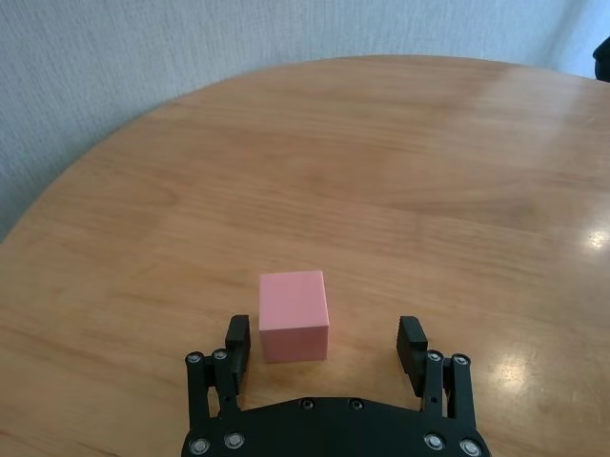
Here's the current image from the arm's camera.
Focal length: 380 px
farther target (the spot at pixel [566, 379], the spot at pixel [492, 275]): The spot at pixel [492, 275]
the spot at pixel [45, 432]-the spot at pixel [22, 347] closer to camera: The spot at pixel [45, 432]
pink block in view: Yes
